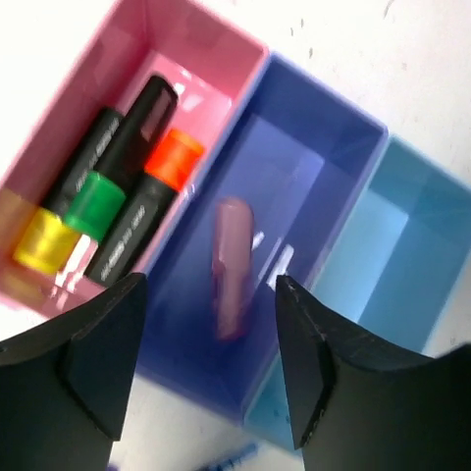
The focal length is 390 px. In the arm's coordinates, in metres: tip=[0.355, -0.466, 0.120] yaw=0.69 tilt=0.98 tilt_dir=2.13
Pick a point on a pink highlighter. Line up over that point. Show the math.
Pink highlighter: pixel (231, 265)
Going straight down, the gripper lands at: (185, 277)
Offset right in the image: about 0.025 m
Offset up in the image: about 0.008 m
Image right, in the arm's axes = (cos(yaw), sin(yaw)) = (cos(0.69), sin(0.69)) = (0.771, 0.637)
Image up, in the arm's axes = (-sin(yaw), cos(yaw)) = (-0.637, 0.771)
Move = offset right * image right + offset up * image up = 0.025 * (0.771, 0.637) + 0.008 * (-0.637, 0.771) = (0.014, 0.022) m
Goal = tip + move = (0.355, -0.466) + (0.014, 0.022) = (0.369, -0.444) m
Length of the move = sqrt(0.014^2 + 0.022^2) = 0.026 m
Lined up before the move (within 0.02 m)? 0.026 >= 0.02, so no
